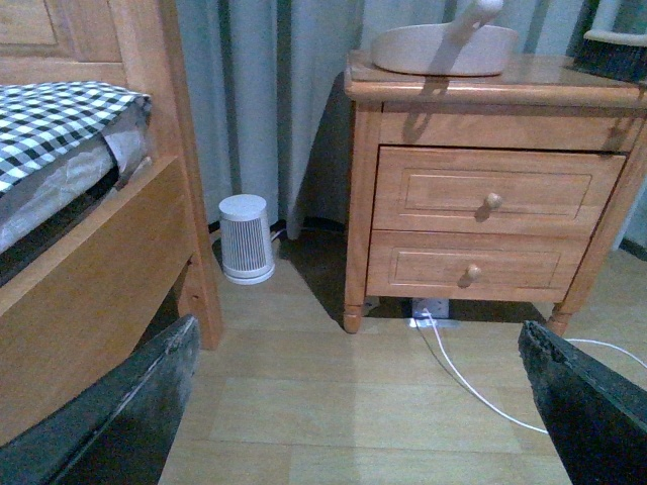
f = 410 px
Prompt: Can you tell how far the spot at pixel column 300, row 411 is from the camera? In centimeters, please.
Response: 70.0 centimetres

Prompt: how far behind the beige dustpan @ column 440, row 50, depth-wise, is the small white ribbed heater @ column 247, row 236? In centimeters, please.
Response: 34.0 centimetres

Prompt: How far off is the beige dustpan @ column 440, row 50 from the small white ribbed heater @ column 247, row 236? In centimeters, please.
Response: 54.8 centimetres

